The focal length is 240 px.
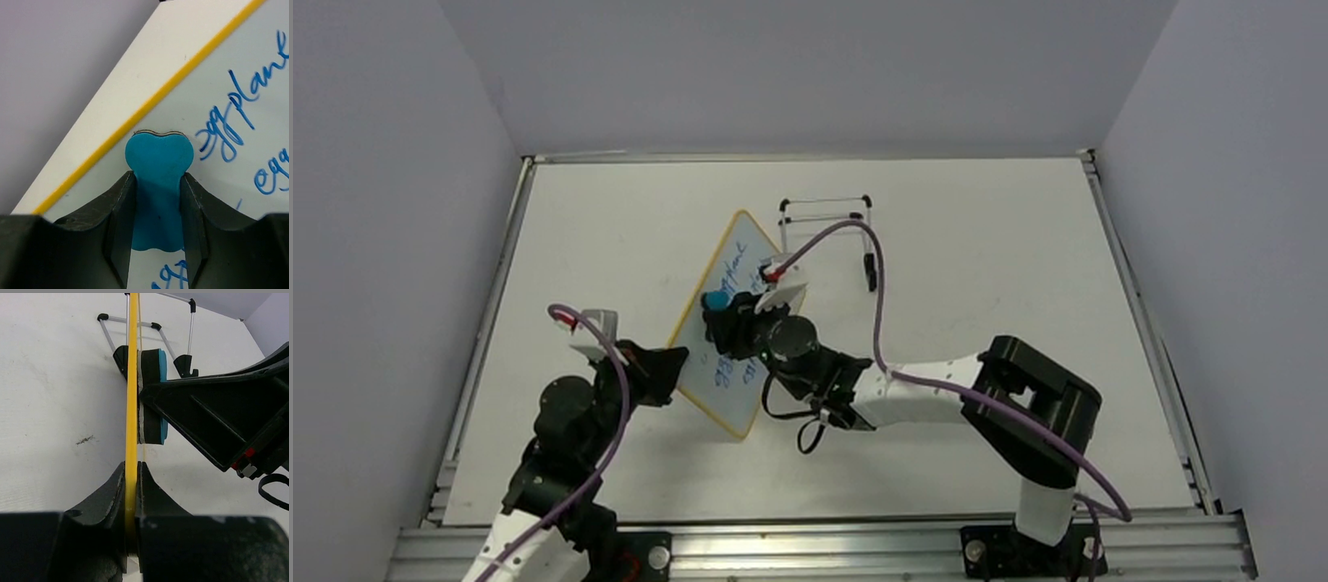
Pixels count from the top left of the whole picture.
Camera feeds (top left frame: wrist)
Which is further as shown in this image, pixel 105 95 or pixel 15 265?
pixel 105 95

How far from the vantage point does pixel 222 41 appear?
155 millimetres

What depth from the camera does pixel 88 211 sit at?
0.279 ft

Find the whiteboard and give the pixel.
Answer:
(268, 108)

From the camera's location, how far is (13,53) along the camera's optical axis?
1.552 feet

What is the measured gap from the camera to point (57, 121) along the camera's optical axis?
569 millimetres

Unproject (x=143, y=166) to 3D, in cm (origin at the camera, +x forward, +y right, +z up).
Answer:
(13.4, 0.0, -1.2)

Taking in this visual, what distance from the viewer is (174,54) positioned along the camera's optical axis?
47.1cm

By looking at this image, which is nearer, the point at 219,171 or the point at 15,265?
the point at 15,265

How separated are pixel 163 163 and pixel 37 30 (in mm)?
488

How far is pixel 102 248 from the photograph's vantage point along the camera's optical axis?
6.4 cm

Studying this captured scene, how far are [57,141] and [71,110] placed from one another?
0.082m

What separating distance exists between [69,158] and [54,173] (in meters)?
0.042

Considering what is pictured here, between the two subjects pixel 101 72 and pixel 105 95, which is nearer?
pixel 105 95

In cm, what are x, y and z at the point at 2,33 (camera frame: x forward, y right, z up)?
(45.3, -26.4, 20.7)

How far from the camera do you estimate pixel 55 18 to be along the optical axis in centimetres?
50.7

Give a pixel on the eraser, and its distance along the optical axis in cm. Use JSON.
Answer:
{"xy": [158, 181], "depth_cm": 13.5}

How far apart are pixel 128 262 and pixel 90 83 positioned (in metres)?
0.543

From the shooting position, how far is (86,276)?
6.0cm
